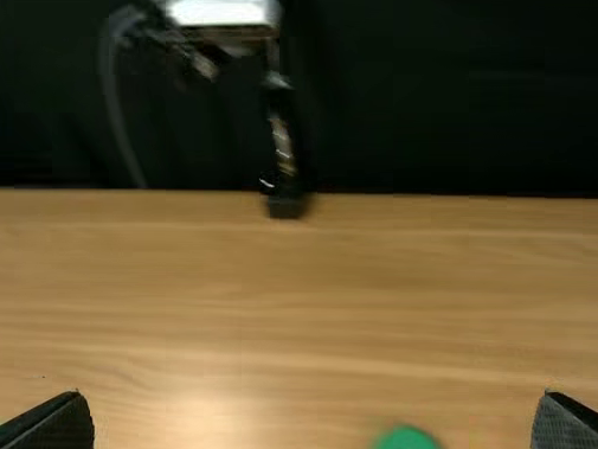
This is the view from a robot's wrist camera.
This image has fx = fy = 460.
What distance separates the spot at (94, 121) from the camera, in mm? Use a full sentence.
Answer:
Along the camera's viewing axis, the spot at (94, 121) is 720 mm out.
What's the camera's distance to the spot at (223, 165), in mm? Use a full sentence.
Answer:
The z-distance from the camera to the spot at (223, 165) is 752 mm.
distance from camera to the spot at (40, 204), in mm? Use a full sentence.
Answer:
The camera is separated from the spot at (40, 204) by 666 mm.
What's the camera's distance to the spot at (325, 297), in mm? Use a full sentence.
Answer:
The spot at (325, 297) lies at roughly 482 mm from the camera.
